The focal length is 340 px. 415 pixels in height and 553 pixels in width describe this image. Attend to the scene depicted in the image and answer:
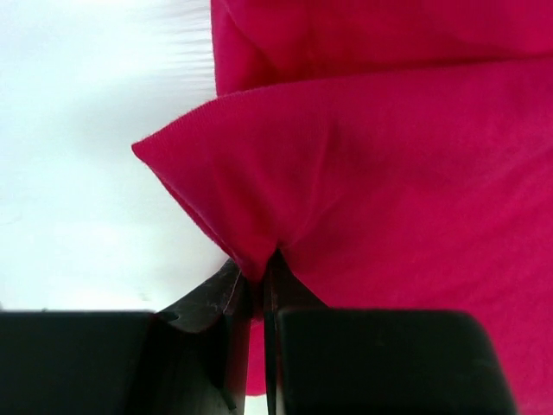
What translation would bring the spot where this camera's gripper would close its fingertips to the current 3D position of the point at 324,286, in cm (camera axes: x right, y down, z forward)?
(2.9, 1.6, 0.4)

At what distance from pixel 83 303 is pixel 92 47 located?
14.5 centimetres

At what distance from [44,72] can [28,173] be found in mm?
51

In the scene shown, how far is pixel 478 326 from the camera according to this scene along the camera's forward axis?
3.5cm

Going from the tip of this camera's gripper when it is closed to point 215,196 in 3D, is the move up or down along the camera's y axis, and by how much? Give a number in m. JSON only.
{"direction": "up", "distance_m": 0.023}

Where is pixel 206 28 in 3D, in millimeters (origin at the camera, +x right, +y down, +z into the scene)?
(-25, -68, 123)

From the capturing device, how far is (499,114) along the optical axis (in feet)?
0.38

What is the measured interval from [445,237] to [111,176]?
0.15m

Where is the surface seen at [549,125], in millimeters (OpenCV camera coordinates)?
(96, -30, 116)

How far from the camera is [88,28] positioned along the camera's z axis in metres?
0.13

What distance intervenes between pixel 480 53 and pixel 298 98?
61 mm

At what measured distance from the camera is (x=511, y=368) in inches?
1.25

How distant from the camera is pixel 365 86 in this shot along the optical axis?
0.12 m

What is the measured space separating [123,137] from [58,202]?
0.05 metres

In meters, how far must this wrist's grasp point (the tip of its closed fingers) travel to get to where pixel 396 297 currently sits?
0.07

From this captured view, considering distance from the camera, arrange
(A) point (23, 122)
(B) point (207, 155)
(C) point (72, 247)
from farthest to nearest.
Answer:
(C) point (72, 247) → (A) point (23, 122) → (B) point (207, 155)

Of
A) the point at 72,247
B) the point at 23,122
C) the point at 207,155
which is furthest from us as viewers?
the point at 72,247

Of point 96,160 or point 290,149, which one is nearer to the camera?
point 290,149

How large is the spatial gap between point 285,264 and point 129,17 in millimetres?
107

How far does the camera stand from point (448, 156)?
4.81 inches

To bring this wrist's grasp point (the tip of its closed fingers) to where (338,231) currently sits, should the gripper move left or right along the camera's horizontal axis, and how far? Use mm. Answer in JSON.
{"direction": "right", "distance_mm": 32}

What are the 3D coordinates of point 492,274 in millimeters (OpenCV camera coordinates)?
(98, 28, 150)

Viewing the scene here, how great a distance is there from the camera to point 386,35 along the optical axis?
10.9 centimetres

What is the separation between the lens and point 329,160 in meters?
0.12

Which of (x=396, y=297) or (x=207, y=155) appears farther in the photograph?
(x=396, y=297)

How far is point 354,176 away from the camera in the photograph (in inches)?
5.08

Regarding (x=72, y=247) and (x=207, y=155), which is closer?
(x=207, y=155)
